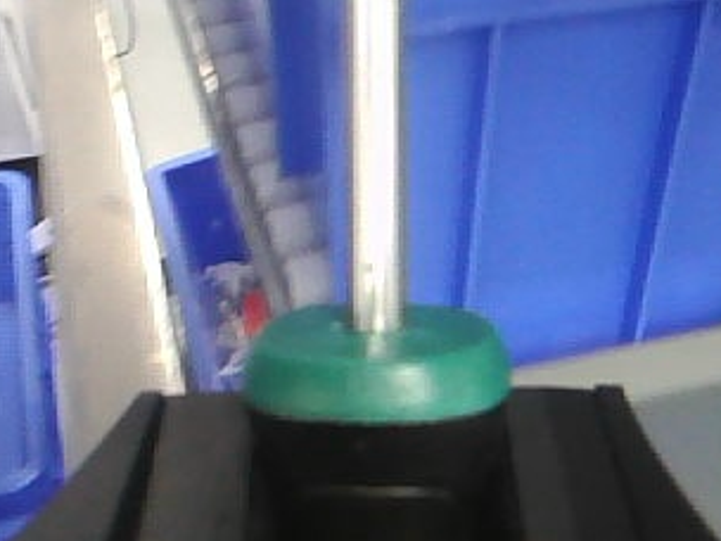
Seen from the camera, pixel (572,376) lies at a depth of 42 cm.
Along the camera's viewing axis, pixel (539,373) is 42 cm out.
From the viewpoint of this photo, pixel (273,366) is 11 cm away.
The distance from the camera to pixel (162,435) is 11 cm.
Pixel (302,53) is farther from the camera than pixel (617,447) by 37 cm.
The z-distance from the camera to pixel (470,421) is 10 cm.
